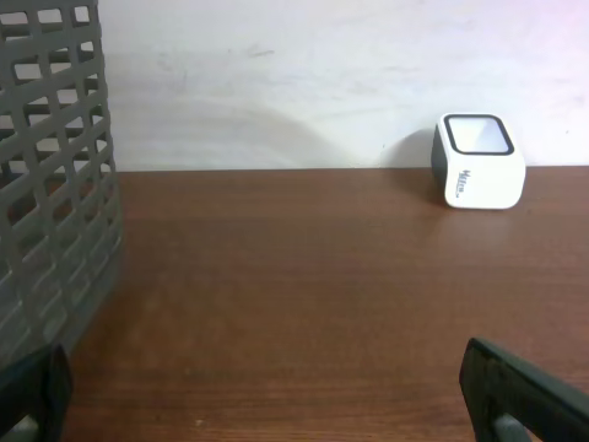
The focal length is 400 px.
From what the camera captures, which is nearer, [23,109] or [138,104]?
[23,109]

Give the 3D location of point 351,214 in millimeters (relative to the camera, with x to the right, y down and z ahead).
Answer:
(71, -8, 508)

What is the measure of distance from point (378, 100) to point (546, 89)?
238 mm

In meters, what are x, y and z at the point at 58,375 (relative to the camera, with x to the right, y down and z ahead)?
(-0.056, 0.036, 0.090)

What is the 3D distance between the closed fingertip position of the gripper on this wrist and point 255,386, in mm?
212

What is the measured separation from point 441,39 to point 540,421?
1.906 feet

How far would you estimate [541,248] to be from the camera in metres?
0.45

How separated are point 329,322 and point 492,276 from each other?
177 mm

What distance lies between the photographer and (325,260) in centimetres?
42.4

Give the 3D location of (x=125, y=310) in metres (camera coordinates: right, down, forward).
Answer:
(-0.154, 0.081, 0.353)

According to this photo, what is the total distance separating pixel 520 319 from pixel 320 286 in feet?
0.57

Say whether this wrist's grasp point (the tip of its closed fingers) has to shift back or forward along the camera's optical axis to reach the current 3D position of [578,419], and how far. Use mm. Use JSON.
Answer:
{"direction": "back", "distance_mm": 31}

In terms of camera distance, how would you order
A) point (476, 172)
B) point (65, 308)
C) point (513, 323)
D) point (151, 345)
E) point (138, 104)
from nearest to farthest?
point (65, 308) < point (151, 345) < point (513, 323) < point (476, 172) < point (138, 104)

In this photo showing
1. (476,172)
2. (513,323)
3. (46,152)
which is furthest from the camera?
(476,172)

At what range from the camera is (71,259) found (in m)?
0.28

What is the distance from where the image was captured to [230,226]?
0.48m

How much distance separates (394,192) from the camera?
0.56 meters

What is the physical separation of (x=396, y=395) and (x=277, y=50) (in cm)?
45.9

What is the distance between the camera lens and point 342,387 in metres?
0.29

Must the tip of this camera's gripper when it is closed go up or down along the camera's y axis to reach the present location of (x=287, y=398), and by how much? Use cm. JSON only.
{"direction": "down", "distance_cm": 9.1}

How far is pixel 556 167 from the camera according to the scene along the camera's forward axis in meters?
0.64

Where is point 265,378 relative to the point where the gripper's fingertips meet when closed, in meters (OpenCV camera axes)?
(-0.015, 0.083, 0.199)

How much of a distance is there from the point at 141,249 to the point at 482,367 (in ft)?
1.34

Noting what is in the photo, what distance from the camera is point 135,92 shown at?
0.58 m

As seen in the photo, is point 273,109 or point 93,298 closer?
point 93,298

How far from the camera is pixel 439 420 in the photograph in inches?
10.57

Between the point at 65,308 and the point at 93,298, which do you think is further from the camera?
the point at 93,298
